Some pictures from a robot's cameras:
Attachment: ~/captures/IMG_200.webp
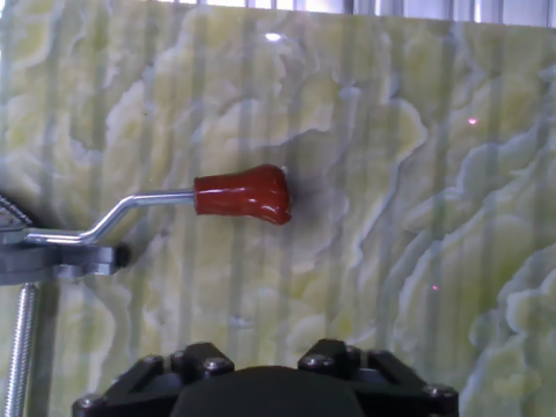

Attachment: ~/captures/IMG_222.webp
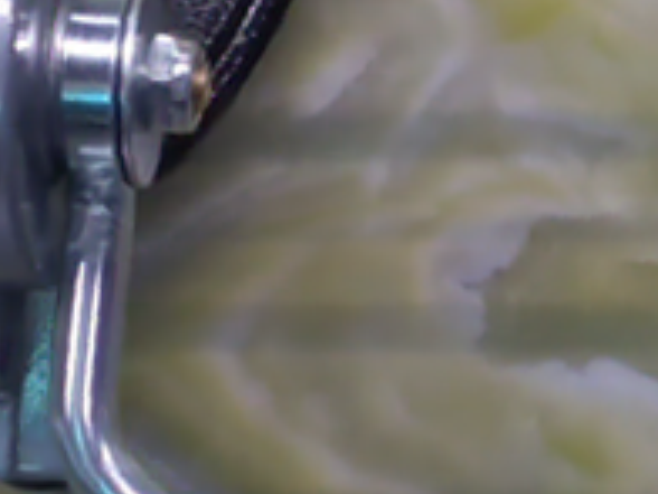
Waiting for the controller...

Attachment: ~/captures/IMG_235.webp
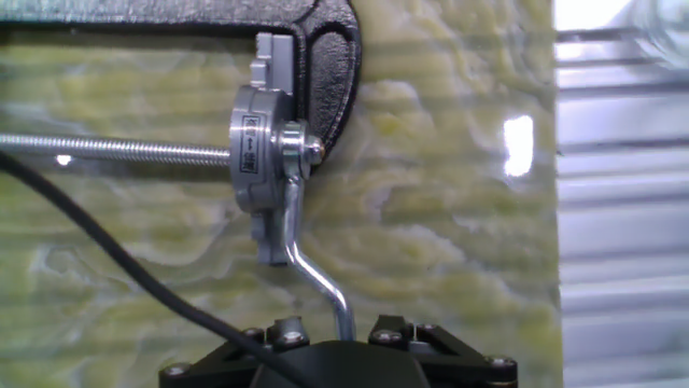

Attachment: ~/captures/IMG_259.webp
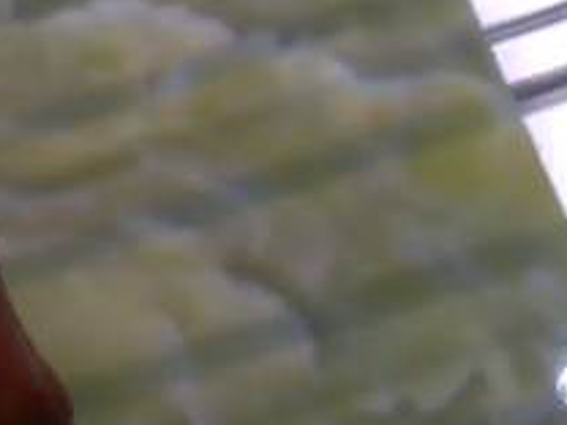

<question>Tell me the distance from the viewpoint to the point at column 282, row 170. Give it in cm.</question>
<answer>~34.7 cm.</answer>
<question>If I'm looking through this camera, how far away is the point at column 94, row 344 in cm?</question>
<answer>~33.4 cm.</answer>
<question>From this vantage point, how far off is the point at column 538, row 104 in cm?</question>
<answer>~35.2 cm.</answer>
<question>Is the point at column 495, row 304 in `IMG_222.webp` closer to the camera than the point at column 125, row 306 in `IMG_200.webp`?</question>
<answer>Yes.</answer>
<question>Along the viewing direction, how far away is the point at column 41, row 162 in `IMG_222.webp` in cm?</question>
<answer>~23.9 cm.</answer>
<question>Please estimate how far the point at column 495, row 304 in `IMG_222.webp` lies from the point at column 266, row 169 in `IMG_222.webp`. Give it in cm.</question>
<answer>~5.5 cm.</answer>
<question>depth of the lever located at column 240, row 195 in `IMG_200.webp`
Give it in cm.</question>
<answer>~38.6 cm.</answer>
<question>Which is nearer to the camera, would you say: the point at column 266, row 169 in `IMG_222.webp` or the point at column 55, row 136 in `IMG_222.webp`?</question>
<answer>The point at column 55, row 136 in `IMG_222.webp`.</answer>
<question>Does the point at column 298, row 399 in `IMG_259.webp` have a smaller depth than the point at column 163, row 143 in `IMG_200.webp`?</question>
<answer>Yes.</answer>
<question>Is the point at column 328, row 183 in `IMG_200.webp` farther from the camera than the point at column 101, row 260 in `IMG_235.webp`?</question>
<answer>Yes.</answer>
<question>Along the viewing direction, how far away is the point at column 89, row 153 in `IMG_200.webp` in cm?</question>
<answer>~42.7 cm.</answer>
